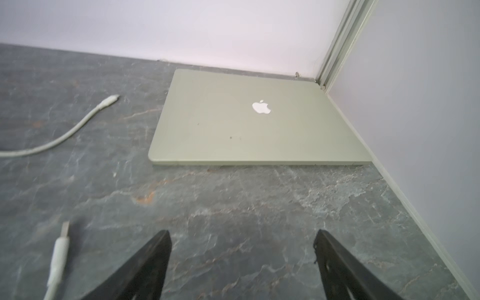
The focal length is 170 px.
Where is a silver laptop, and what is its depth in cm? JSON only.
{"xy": [232, 119], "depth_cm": 25.5}
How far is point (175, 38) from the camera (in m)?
0.357
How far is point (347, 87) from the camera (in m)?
0.393
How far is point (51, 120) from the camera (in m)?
0.222
